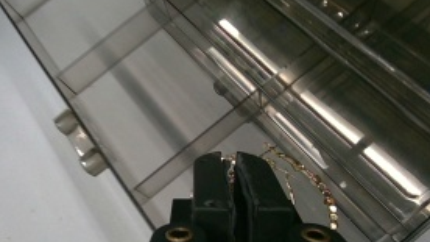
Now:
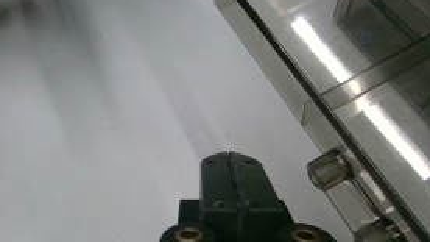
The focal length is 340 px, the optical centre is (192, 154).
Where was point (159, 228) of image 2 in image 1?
[19, 202]
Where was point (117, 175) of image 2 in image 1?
out of view
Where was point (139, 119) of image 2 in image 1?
out of view
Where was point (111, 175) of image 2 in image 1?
out of view
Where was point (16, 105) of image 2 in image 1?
out of view
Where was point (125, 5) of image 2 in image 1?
out of view
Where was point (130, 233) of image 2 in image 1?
out of view
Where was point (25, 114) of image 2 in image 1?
out of view
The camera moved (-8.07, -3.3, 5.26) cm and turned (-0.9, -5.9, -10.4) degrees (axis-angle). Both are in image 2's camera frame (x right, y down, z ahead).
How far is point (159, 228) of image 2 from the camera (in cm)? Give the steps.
Match in image 1: (19, 202)
Lens distortion: small
Corrected for the turn = (19, 202) rotated by (0.9, 5.9, 10.4) degrees = (56, 167)
Shift in x = 56 - 159 = -103 px
Pixels from centre = 56 - 192 = -136 px
Depth = (focal length * move right - pixels from centre * move ahead) / shift = (340 * (-8.07) - (-136) * 5.26) / (-103) = (-2743.8 - (-715.36)) / (-103) = -2028.44 / (-103) = 19.7 cm
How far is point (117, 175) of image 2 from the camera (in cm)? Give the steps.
Match in image 1: out of view, so can't triangulate
Estimated depth ≈ 21.3 cm
